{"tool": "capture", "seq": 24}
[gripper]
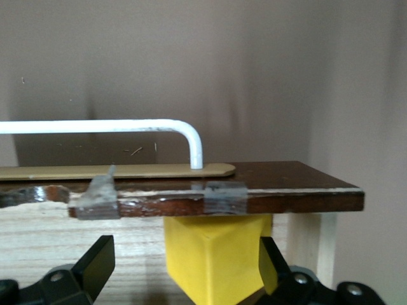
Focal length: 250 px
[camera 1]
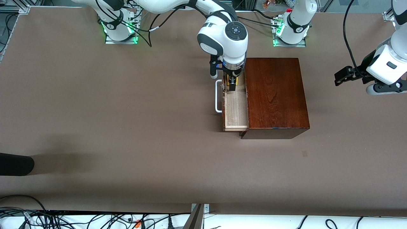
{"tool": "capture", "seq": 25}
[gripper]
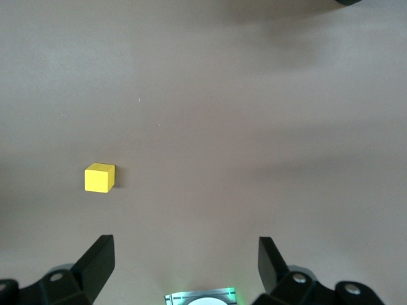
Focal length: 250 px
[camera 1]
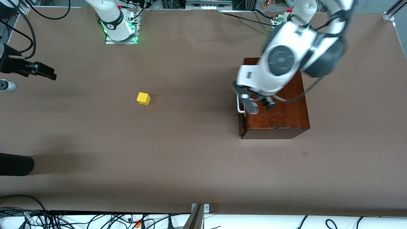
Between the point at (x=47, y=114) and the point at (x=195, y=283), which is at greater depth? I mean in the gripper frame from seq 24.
the point at (x=47, y=114)
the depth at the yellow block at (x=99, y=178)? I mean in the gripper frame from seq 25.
52.3 centimetres
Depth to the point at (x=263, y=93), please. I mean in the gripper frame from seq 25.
53.7 centimetres
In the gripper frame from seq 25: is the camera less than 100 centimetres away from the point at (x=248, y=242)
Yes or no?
yes
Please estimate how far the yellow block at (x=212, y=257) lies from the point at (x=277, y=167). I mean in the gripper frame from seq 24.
7.0 centimetres
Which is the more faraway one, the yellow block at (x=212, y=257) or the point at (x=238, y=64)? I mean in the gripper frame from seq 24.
the point at (x=238, y=64)
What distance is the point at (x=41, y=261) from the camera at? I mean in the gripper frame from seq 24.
19.5 centimetres
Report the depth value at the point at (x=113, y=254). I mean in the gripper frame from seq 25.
15.8 centimetres
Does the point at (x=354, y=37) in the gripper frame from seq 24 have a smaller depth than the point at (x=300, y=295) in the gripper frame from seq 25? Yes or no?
no
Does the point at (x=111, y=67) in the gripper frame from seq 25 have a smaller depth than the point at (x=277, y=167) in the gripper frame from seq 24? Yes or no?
no
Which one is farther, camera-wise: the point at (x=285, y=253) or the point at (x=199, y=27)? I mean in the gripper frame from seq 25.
the point at (x=285, y=253)
